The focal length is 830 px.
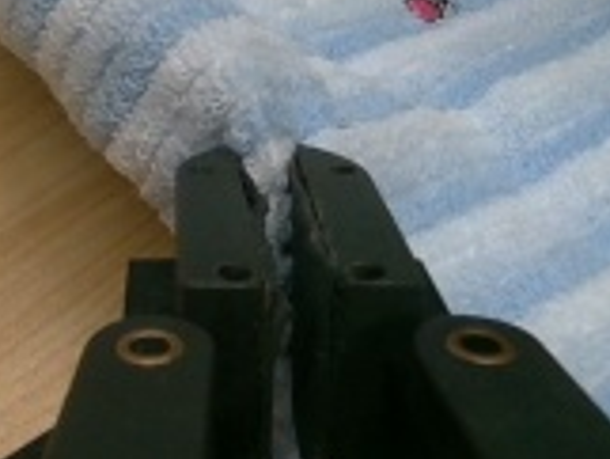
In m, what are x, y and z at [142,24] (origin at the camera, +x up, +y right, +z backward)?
(0.029, -0.023, -0.113)

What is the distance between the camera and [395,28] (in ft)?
0.590

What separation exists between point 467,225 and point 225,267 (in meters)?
0.087

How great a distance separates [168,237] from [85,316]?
22mm

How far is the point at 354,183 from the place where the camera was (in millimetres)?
98

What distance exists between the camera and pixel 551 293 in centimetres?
15.7

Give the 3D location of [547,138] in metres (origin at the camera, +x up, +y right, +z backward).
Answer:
(0.019, 0.049, -0.179)

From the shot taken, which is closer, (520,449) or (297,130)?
(520,449)

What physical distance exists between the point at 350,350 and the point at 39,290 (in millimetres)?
73

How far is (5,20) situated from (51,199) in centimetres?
3.4

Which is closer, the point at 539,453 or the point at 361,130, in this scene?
the point at 539,453

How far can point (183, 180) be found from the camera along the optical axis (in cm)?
9.7

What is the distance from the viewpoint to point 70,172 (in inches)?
5.86

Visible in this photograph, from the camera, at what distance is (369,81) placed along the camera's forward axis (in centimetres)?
17.0

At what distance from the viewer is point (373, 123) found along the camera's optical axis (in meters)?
0.158

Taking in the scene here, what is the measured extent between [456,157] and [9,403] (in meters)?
0.096

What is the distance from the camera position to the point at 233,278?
0.081 metres

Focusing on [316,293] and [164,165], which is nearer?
[316,293]

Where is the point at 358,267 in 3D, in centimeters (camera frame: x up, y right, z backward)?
(-0.4, 0.5, -8.2)

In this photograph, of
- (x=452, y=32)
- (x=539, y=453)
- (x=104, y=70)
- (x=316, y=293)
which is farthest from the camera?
(x=452, y=32)

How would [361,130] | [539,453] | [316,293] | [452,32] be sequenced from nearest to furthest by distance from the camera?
[539,453]
[316,293]
[361,130]
[452,32]

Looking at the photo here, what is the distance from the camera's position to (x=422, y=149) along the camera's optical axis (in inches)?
6.43
